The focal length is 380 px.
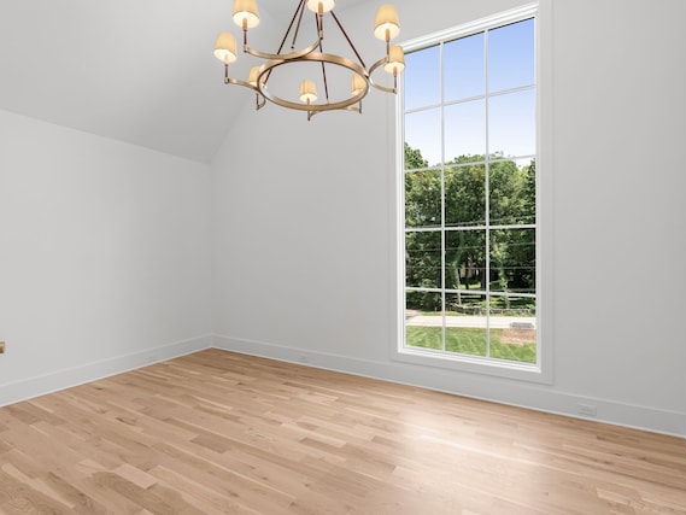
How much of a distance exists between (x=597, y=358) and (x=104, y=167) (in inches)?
187

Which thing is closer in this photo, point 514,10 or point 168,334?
point 514,10

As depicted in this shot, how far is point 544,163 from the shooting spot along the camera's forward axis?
118 inches

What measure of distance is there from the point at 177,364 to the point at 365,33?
4016 mm

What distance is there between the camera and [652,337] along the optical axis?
2709 mm

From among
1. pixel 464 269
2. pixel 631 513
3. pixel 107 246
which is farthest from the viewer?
pixel 464 269

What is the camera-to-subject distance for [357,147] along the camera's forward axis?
3844 millimetres

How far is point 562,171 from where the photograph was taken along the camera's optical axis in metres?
2.95

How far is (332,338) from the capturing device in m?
4.05

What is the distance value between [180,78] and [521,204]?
456 cm

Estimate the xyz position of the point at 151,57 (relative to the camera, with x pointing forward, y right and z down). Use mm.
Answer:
(3550, -1826, -1902)

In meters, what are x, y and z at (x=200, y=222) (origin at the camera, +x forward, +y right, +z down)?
(4.90, -1.86, -0.45)

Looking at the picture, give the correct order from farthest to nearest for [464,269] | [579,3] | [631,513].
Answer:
[464,269]
[579,3]
[631,513]

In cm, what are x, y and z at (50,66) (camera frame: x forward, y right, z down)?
(305, -243, -158)

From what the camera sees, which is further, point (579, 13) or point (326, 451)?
point (579, 13)

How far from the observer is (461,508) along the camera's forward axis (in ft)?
6.10

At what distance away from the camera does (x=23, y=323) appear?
3.20 m

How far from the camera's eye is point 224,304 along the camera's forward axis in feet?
16.1

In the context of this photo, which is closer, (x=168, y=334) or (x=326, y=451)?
(x=326, y=451)

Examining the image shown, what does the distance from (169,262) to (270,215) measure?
1.36 metres

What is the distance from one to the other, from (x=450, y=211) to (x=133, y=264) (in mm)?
4707

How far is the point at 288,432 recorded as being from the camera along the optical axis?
2.63 metres

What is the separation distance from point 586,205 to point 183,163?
4.26m
